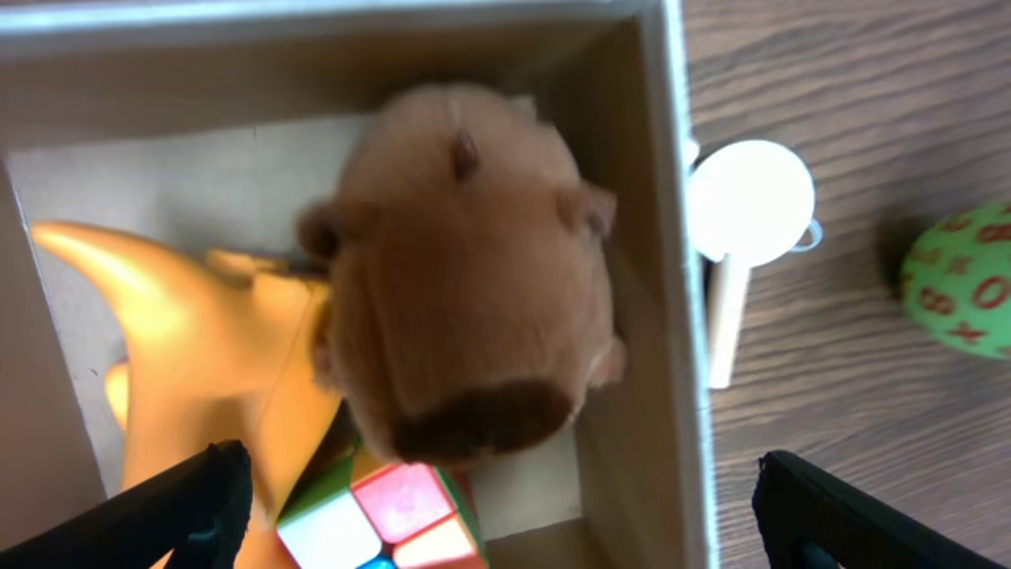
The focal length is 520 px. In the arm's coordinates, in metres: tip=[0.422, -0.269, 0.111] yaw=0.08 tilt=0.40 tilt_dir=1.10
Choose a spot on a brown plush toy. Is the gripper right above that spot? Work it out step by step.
Brown plush toy: at (458, 231)
Where the gripper would land: (444, 338)
Gap right in the picture ≈ -0.007 m, after correcting for the viewing angle (in raw pixels, the point is right of the landing spot)
Gap up in the picture ≈ 0.043 m
Picture right, in the arm's axes = (cos(yaw), sin(yaw)) = (cos(0.08), sin(0.08)) = (0.997, 0.080)
Picture up, in the arm's axes = (-sin(yaw), cos(yaw)) = (-0.080, 0.997)
Move = gap right * picture right + gap up * picture up = -0.007 * (0.997, 0.080) + 0.043 * (-0.080, 0.997) = (-0.010, 0.042) m
Target = tip + move = (0.422, -0.269) + (-0.010, 0.042) = (0.412, -0.227) m
Distance to move = sqrt((-0.010)^2 + 0.042^2) = 0.043 m
Lined up (within 0.02 m)? 0.043 >= 0.02, so no
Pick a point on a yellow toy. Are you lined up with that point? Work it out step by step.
Yellow toy: at (212, 384)
Where the gripper would land: (444, 338)
Gap right in the picture ≈ -0.066 m
Gap up in the picture ≈ 0.003 m
Picture right, in the arm's axes = (cos(yaw), sin(yaw)) = (cos(0.08), sin(0.08)) = (0.997, 0.080)
Picture up, in the arm's axes = (-sin(yaw), cos(yaw)) = (-0.080, 0.997)
Move = gap right * picture right + gap up * picture up = -0.066 * (0.997, 0.080) + 0.003 * (-0.080, 0.997) = (-0.066, -0.002) m
Target = tip + move = (0.422, -0.269) + (-0.066, -0.002) = (0.356, -0.271) m
Distance to move = sqrt((-0.066)^2 + (-0.002)^2) = 0.066 m
Lined up (within 0.02 m)? 0.066 >= 0.02, so no
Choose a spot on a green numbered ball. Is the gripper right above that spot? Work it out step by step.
Green numbered ball: at (956, 267)
Where the gripper would land: (444, 338)
Gap right in the picture ≈ 0.204 m
Gap up in the picture ≈ 0.029 m
Picture right, in the arm's axes = (cos(yaw), sin(yaw)) = (cos(0.08), sin(0.08)) = (0.997, 0.080)
Picture up, in the arm's axes = (-sin(yaw), cos(yaw)) = (-0.080, 0.997)
Move = gap right * picture right + gap up * picture up = 0.204 * (0.997, 0.080) + 0.029 * (-0.080, 0.997) = (0.201, 0.045) m
Target = tip + move = (0.422, -0.269) + (0.201, 0.045) = (0.623, -0.224) m
Distance to move = sqrt(0.201^2 + 0.045^2) = 0.206 m
Lined up (within 0.02 m)? 0.206 >= 0.02, so no
